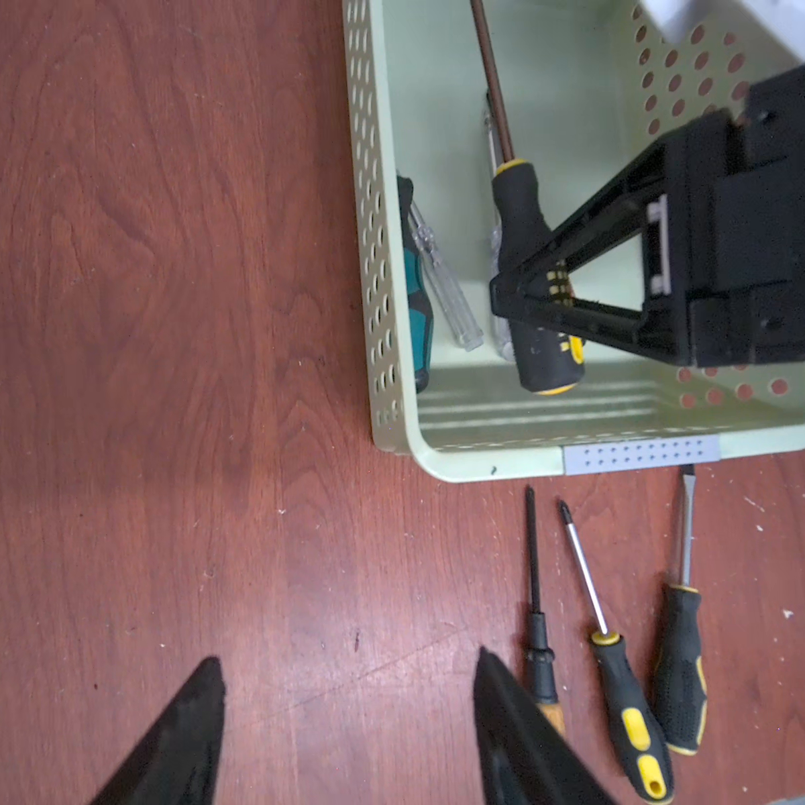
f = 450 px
The pale green perforated plastic bin at (487, 463) lies to the gripper's right.
Seen from the camera, the pale green perforated plastic bin at (487, 463) lies at a depth of 17.1 centimetres.
